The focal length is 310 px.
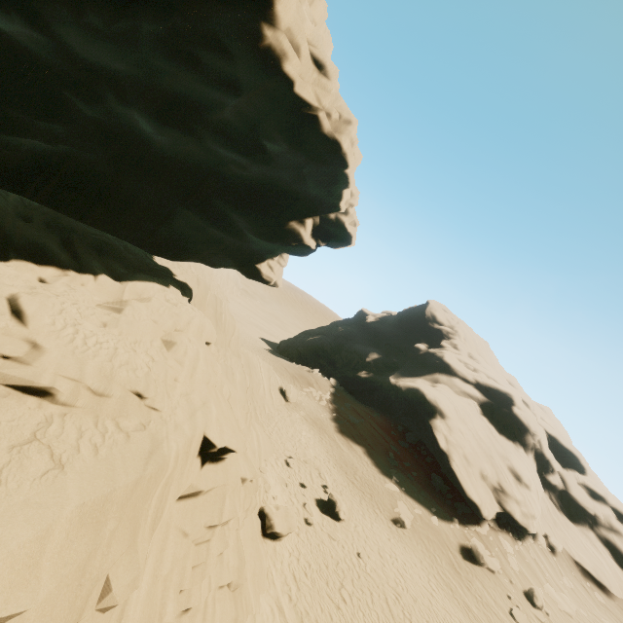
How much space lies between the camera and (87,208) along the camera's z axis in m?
10.8

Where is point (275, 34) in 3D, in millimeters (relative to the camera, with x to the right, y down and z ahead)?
(-689, -5369, 6039)

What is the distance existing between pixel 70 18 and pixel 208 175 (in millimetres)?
5005

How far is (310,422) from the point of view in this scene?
93.5 feet

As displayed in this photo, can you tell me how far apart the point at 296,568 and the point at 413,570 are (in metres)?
8.70

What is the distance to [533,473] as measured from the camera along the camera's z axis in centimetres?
2941

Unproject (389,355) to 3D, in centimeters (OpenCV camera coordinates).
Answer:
(1115, 630, 4431)

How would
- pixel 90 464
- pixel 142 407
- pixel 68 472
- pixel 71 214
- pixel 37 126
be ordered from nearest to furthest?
pixel 68 472 < pixel 90 464 < pixel 142 407 < pixel 37 126 < pixel 71 214

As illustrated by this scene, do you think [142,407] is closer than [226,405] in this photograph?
Yes

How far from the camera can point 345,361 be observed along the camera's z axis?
45.5m

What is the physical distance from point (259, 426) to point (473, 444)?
20038mm

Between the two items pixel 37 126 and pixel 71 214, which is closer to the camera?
pixel 37 126

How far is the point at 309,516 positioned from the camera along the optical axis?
637 inches

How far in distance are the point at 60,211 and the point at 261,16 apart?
902 cm

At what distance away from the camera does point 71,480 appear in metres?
4.34

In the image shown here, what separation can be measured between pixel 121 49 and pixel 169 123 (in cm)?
186

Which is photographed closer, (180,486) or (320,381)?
(180,486)

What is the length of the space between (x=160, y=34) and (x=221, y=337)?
16703 millimetres

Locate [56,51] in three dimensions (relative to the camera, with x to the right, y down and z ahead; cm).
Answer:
(-522, -534, 639)

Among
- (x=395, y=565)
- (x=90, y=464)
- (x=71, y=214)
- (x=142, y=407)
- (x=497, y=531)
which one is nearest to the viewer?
(x=90, y=464)

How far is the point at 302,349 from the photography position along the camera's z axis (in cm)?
4978

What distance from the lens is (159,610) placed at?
20.8 feet

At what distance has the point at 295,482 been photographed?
18.3 metres
